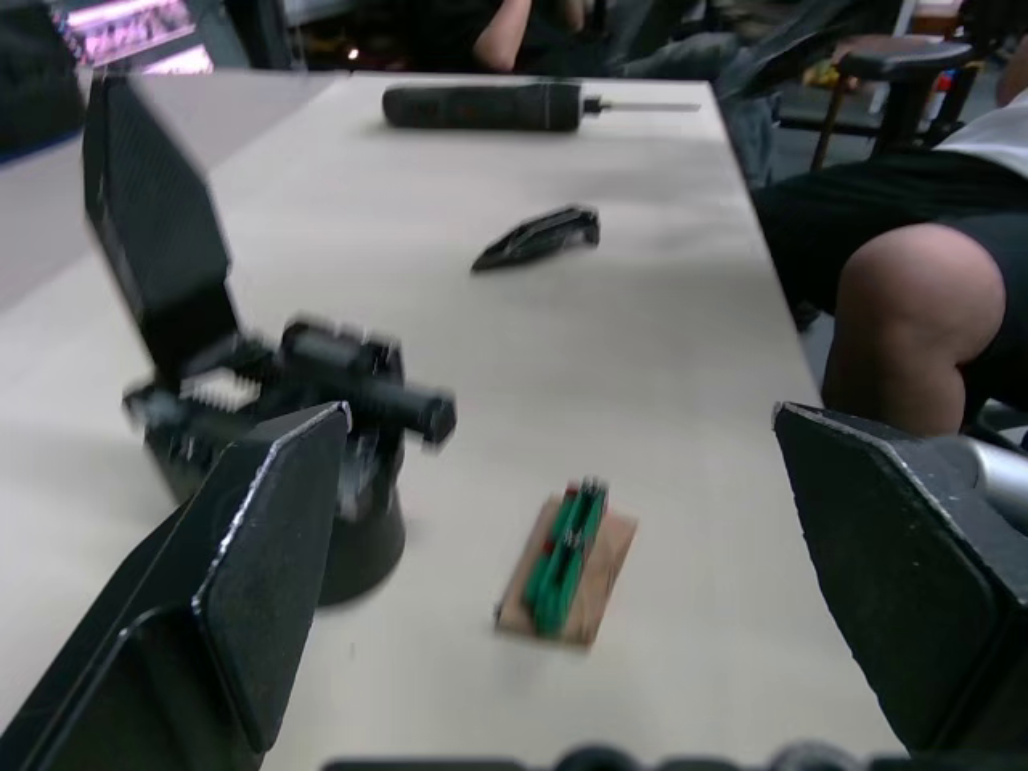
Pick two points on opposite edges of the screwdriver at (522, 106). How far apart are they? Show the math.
Physical size ≈ 30.9 cm
Opposite edges: (383, 106), (699, 106)
Apparent size = 699 - 383 = 316 px
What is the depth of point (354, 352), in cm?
15.6
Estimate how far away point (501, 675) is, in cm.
17.2
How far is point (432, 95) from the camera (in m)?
0.54
